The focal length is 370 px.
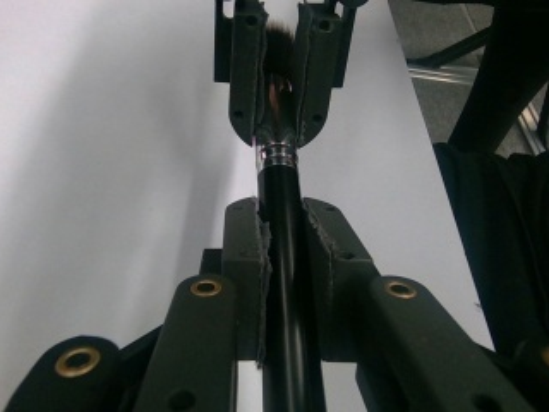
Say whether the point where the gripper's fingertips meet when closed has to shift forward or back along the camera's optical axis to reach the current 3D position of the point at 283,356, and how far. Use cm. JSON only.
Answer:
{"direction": "back", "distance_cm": 3.6}

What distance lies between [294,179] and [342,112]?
0.458 ft

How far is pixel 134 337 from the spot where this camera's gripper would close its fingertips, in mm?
77

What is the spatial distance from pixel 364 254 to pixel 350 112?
0.169 meters

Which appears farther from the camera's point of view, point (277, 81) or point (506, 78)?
point (506, 78)

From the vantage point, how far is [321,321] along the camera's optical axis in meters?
0.080

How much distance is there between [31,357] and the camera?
13.3cm

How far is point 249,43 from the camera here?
104 mm

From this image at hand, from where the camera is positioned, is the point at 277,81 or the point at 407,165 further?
the point at 407,165

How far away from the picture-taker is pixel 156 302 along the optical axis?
151mm

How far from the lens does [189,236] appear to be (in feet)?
0.558

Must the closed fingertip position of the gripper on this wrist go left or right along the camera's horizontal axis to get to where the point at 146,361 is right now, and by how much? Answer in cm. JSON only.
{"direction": "left", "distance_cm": 2.4}

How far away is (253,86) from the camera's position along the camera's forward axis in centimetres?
11.1

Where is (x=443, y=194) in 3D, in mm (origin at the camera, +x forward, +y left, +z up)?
(209, -91, 6)

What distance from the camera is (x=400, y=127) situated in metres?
0.233

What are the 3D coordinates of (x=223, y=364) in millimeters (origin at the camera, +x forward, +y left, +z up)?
(53, 7, -23)

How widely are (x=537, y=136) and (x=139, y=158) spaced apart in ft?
4.953

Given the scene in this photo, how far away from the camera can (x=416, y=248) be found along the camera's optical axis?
0.614 feet

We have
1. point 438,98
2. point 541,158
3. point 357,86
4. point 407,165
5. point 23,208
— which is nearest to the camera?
point 23,208

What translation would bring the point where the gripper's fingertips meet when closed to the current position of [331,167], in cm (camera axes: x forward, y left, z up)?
(9.2, -3.0, 2.9)

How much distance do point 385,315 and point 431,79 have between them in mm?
1581

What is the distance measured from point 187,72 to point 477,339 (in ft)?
0.687

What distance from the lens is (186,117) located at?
208mm

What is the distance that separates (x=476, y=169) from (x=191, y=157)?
27.8 cm

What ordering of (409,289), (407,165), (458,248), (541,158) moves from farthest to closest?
1. (541,158)
2. (407,165)
3. (458,248)
4. (409,289)

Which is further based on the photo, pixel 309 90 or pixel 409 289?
pixel 309 90

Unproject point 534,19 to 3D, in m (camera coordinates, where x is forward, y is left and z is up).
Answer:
(0.370, -0.246, 0.177)
